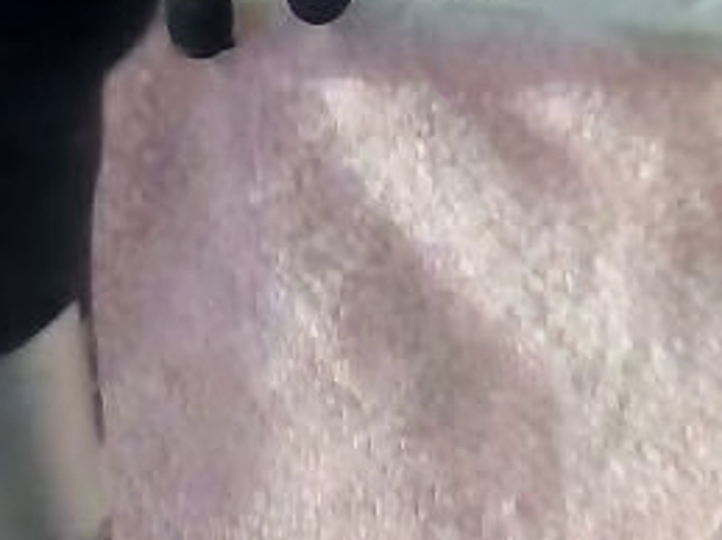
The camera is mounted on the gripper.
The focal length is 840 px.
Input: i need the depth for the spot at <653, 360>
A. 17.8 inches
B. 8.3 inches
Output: B. 8.3 inches
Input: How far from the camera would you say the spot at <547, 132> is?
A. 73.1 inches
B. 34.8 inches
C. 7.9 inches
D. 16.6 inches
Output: C. 7.9 inches
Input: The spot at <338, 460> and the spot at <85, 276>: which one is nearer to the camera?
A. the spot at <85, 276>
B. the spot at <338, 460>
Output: A. the spot at <85, 276>
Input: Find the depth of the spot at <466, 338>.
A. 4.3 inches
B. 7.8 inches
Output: B. 7.8 inches
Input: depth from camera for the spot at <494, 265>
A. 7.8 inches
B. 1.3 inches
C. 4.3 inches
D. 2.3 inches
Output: A. 7.8 inches
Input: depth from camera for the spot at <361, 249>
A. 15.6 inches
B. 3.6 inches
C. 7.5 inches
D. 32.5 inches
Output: C. 7.5 inches
